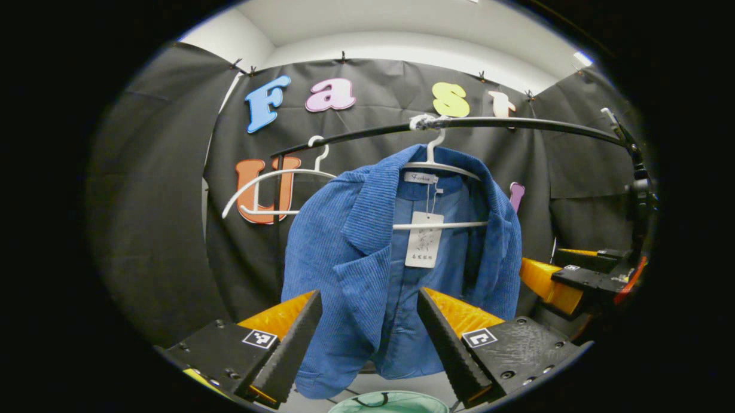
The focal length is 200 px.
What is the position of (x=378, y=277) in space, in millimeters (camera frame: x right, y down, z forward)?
(12, 89, 198)

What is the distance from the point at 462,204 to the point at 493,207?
50 mm

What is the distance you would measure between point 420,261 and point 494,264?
0.12m

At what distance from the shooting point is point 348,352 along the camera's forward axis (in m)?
0.20

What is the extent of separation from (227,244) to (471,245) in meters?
0.90

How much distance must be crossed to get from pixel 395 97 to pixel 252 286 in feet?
3.80

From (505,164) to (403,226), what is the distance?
0.72m

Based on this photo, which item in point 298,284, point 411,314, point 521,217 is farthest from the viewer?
point 521,217

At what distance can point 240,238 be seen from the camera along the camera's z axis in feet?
2.22

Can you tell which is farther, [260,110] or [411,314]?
[260,110]

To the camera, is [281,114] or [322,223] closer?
[322,223]

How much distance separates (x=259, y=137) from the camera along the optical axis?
2.265 feet

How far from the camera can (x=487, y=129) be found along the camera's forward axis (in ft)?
2.21

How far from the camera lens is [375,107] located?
0.71 metres

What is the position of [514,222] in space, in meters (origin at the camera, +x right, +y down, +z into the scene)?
(0.250, 0.029, 0.254)

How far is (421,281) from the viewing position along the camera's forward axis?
0.26m

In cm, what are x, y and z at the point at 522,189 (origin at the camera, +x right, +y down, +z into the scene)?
(67.1, -8.8, 62.3)

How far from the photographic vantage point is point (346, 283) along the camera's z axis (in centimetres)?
19.7

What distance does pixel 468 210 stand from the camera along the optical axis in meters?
0.27

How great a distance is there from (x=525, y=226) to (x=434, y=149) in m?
0.72

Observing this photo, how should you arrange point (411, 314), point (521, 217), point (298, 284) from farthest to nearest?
point (521, 217)
point (411, 314)
point (298, 284)

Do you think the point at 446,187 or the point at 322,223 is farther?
the point at 446,187

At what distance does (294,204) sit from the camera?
0.68m
